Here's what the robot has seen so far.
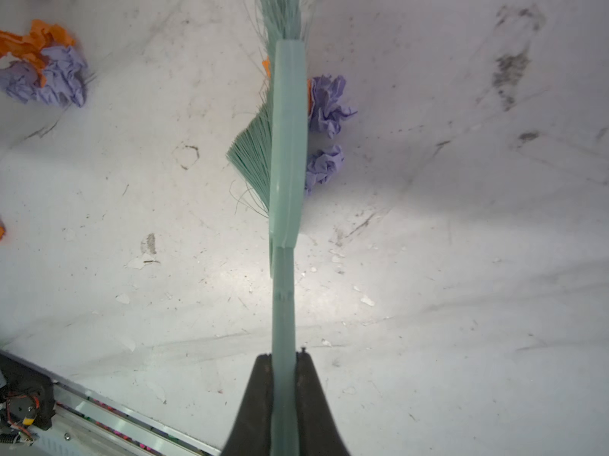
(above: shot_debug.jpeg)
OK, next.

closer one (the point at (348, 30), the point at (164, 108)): The point at (348, 30)
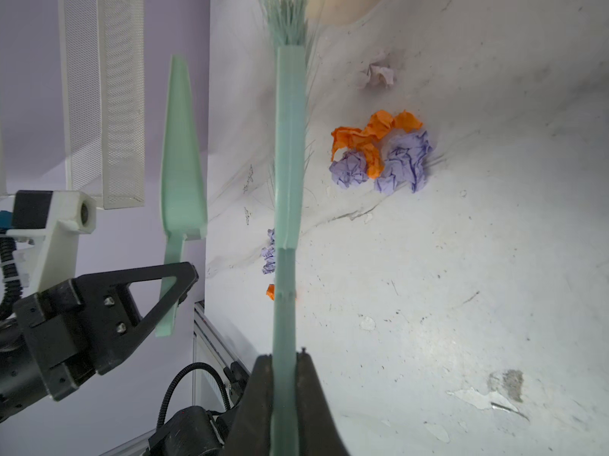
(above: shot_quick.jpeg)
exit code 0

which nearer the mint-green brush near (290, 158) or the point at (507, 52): The mint-green brush near (290, 158)
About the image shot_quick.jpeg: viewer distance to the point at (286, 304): 3.7 inches
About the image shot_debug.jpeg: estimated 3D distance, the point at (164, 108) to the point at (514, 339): 11.5 inches
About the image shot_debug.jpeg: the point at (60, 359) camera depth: 11.2 inches
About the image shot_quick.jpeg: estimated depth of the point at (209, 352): 22.0 inches
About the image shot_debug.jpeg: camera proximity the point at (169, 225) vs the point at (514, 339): The point at (514, 339)
